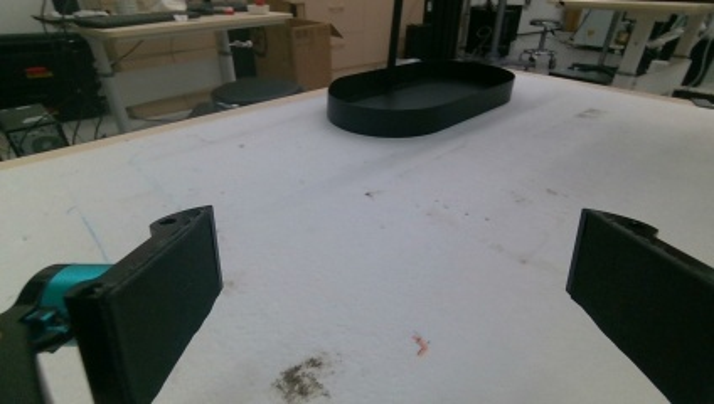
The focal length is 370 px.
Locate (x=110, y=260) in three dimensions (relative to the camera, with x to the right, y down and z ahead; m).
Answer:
(-0.150, 0.035, 0.220)

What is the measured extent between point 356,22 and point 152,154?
276.8cm

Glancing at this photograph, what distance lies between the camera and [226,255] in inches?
8.82

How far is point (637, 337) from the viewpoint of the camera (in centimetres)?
7.4

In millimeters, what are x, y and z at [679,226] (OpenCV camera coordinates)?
(225, 17, 253)

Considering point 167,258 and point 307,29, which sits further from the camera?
point 307,29

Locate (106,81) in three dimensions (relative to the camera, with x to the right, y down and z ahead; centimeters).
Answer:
(-103.6, -49.9, 149.9)

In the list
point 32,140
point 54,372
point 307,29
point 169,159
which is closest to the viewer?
point 54,372

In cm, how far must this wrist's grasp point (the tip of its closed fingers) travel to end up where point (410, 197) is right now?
17.3

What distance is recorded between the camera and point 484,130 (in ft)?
1.338

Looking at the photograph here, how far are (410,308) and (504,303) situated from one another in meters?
0.051

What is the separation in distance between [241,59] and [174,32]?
1.037 meters

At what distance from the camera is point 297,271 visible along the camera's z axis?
8.35 inches

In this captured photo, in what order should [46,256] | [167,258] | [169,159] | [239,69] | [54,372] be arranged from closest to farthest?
[167,258] → [54,372] → [46,256] → [169,159] → [239,69]

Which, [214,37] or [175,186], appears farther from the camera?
[214,37]

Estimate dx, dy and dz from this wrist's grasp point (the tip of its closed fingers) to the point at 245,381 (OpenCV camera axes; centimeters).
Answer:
(-5.7, 6.9, 4.1)

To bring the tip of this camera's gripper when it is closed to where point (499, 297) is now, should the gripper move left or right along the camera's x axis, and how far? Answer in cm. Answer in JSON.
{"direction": "right", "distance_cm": 6.7}

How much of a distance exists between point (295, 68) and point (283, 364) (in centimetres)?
227.6

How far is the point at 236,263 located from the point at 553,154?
1.009 feet

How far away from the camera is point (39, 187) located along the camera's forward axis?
0.963 ft

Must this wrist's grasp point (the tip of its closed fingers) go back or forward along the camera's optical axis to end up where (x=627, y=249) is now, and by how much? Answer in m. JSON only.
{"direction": "back", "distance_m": 0.037}

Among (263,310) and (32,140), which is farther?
(32,140)

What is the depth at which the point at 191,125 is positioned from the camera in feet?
1.367

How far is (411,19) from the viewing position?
115.34 inches

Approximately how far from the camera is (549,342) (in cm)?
17.2

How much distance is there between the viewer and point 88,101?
204.6cm

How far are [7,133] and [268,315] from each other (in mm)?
1606
